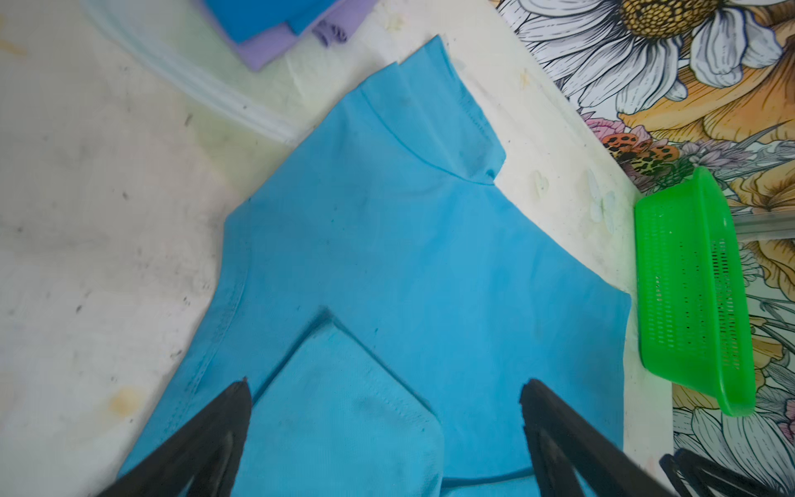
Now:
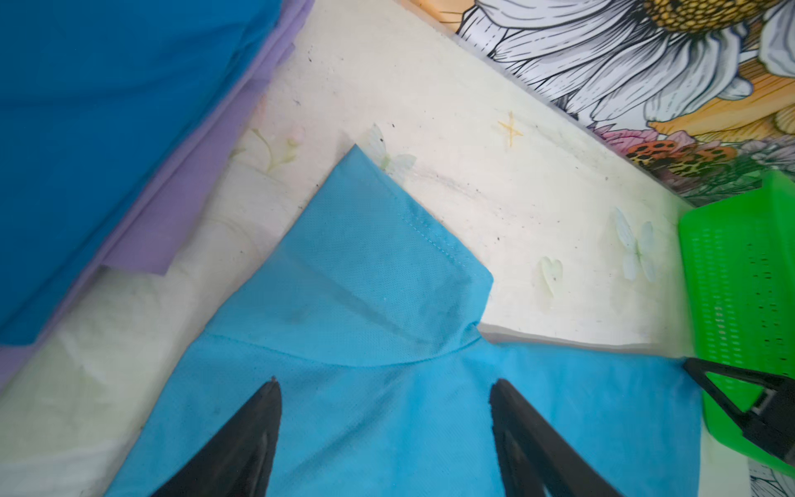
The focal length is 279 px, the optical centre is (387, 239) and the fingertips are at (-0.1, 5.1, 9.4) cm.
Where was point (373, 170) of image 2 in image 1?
[444, 57]
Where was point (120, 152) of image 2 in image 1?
out of view
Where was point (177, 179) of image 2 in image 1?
out of view
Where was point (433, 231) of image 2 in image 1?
[473, 109]
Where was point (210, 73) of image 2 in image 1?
out of view
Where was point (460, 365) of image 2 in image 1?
[482, 192]
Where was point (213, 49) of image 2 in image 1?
out of view
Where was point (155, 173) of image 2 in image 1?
out of view
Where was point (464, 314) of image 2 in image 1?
[487, 161]
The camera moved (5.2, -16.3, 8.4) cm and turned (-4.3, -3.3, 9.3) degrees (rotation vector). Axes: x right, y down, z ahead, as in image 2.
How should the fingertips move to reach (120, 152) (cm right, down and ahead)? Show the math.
Match in image 1: out of view, so can't triangulate
Estimated depth ≈ 9.9 cm
Right of the camera ≈ -9.5 cm
Down from the camera ≈ -2.9 cm
From the fingertips = (right, down, depth) - fingertips = (-9.5, -2.9, 9.9) - (-0.1, 5.1, 9.4) = (-9.4, -8.0, 0.5) cm
If I closed now, would that point be between the fingertips? no
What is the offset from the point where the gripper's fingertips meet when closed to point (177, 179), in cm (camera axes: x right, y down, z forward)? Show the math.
Match in image 1: out of view, so can't triangulate
Estimated depth ≈ 12.2 cm
Right of the camera = (x - centre x) * depth / focal length = (177 - 387) * 12.2 / 279 = -9.2 cm
Down from the camera = (y - centre y) * depth / focal length = (179 - 239) * 12.2 / 279 = -2.6 cm
From the fingertips = (right, down, depth) - fingertips = (-9.2, -2.6, 12.2) - (-0.1, 5.1, 9.4) = (-9.1, -7.7, 2.8) cm
If I closed now, would that point be between the fingertips? no
